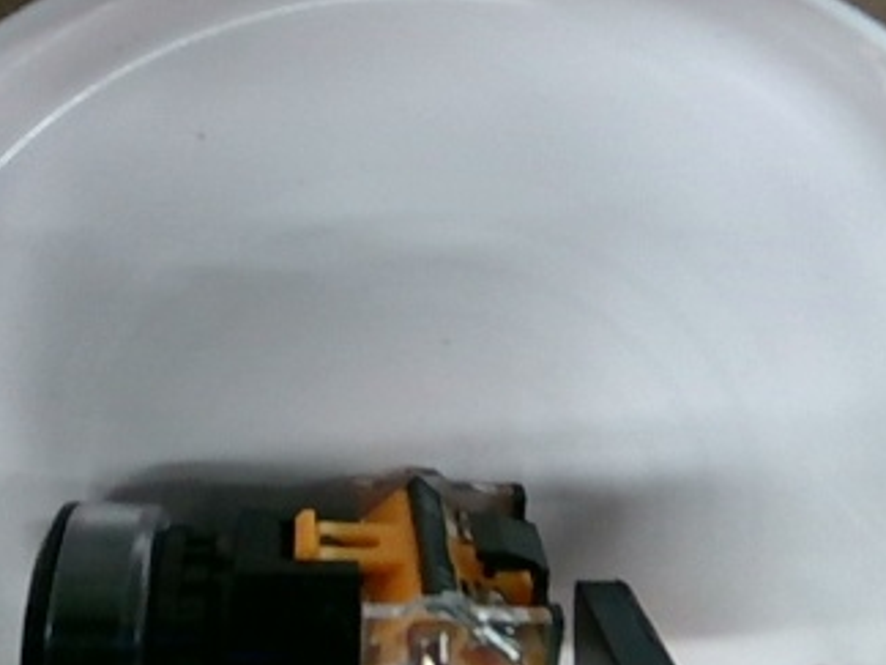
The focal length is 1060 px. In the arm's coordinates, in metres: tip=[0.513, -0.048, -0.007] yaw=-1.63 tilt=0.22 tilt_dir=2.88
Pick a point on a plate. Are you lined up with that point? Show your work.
Plate: pixel (564, 201)
Going straight down, the gripper lands at: (262, 603)
Error right in the picture ~ 0.041 m
Error up in the picture ~ 0.068 m
Picture right, in the arm's axes = (cos(yaw), sin(yaw)) = (cos(-1.63), sin(-1.63)) = (-0.059, -0.998)
Picture up, in the arm's axes = (-sin(yaw), cos(yaw)) = (0.998, -0.059)
Move = error right * picture right + error up * picture up = 0.041 * (-0.059, -0.998) + 0.068 * (0.998, -0.059) = (0.065, -0.045) m
Goal = tip + move = (0.513, -0.048) + (0.065, -0.045) = (0.578, -0.093) m
Distance to move = sqrt(0.065**2 + (-0.045)**2) = 0.079 m
Lined up (within 0.02 m)? 0.079 >= 0.02, so no
